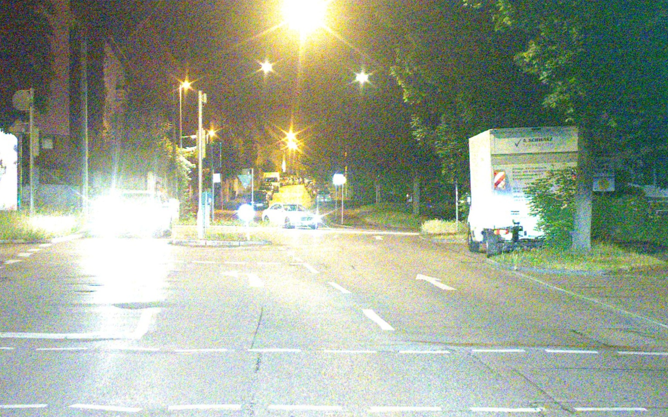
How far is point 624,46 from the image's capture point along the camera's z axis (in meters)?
29.4

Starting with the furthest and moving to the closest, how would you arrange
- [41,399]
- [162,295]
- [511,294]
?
1. [511,294]
2. [162,295]
3. [41,399]

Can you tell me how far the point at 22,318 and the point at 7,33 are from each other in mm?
37248

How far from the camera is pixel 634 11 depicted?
2901 centimetres

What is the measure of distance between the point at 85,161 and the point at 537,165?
4124 cm

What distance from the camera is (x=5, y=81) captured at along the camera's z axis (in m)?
51.9

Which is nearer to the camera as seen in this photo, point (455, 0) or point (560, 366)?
point (560, 366)

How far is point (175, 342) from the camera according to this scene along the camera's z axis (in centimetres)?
1535

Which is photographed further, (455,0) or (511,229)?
(455,0)

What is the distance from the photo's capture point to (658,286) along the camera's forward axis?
24616 millimetres

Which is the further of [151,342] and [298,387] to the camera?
[151,342]

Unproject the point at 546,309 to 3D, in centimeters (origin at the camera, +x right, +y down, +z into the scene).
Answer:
(287, 135, 2041)

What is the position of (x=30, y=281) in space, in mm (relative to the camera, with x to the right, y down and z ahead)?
(-4945, 1176, 24540)

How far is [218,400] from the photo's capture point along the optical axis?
11.0m

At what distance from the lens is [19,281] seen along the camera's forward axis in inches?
954

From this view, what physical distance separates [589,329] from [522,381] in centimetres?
547

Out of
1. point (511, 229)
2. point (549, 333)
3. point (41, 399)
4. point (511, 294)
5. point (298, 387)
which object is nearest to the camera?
point (41, 399)

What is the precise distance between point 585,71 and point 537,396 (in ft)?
63.2

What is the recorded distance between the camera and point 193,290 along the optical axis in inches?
899

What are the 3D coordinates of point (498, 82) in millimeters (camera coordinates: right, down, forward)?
(5146, -3942, 47470)

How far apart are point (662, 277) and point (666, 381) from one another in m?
14.6

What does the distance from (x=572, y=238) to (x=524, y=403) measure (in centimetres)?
2156

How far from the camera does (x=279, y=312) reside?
19.1 metres
